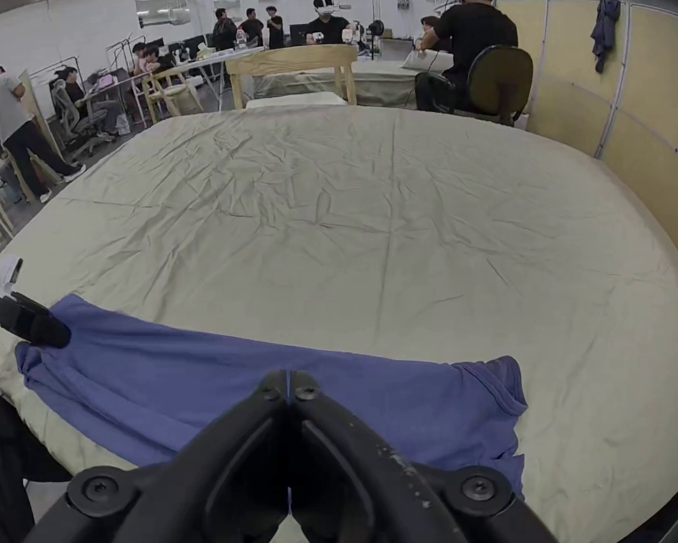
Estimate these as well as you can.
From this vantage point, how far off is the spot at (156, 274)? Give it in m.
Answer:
Around 0.337 metres
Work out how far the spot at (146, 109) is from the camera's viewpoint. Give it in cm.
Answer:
Around 247.2 centimetres
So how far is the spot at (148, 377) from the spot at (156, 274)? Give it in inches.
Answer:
Around 6.7 inches
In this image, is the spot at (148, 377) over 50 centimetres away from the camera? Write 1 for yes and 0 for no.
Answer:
0
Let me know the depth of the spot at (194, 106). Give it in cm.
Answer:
Around 278.2 centimetres
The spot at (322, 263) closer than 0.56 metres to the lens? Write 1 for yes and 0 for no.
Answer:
1
